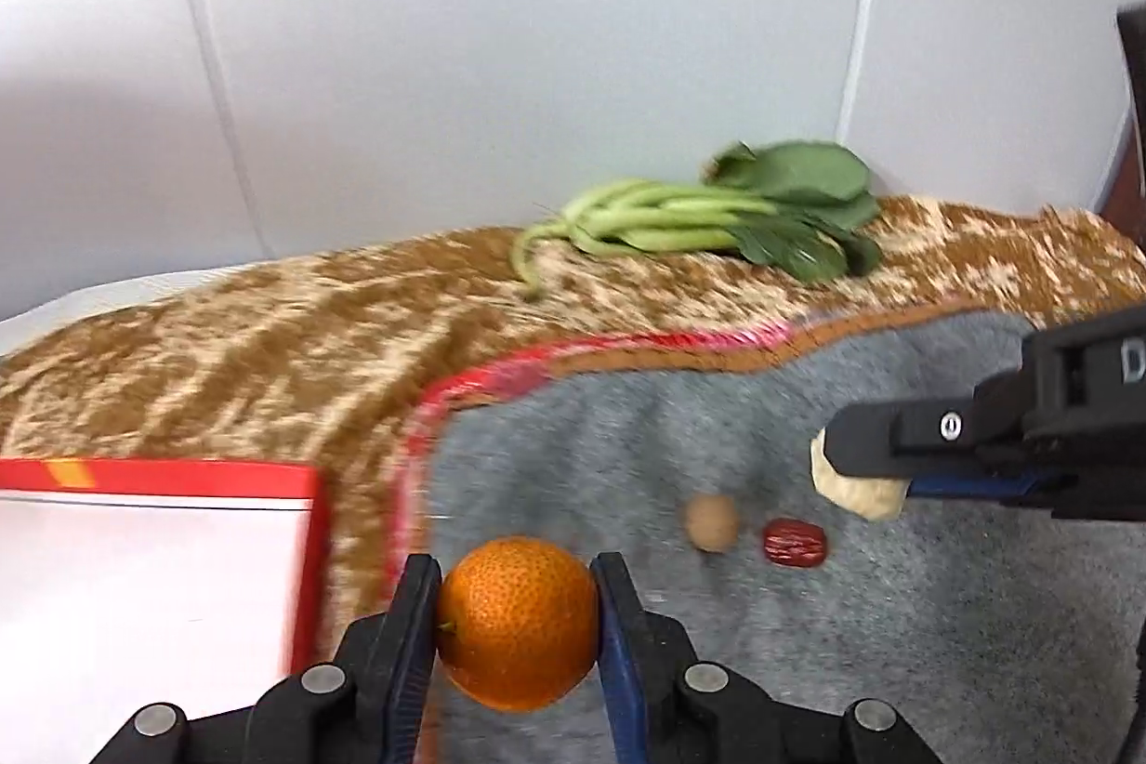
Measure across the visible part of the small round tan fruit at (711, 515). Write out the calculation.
Real size ≈ 2.2 cm
Opposite edges: (711, 494), (711, 553)
Size in pixels = 553 - 494 = 59 px
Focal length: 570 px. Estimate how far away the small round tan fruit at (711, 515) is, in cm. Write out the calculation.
Distance = focal length · real size / size in pixels = 570 · 2.2 / 59 = 21.3 cm
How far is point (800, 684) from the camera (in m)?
0.171
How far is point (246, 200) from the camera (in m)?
0.315
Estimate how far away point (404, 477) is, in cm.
22.0
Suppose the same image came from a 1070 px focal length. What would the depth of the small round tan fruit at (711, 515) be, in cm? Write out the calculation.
Distance = focal length · real size / size in pixels = 1070 · 2.2 / 59 = 39.9 cm
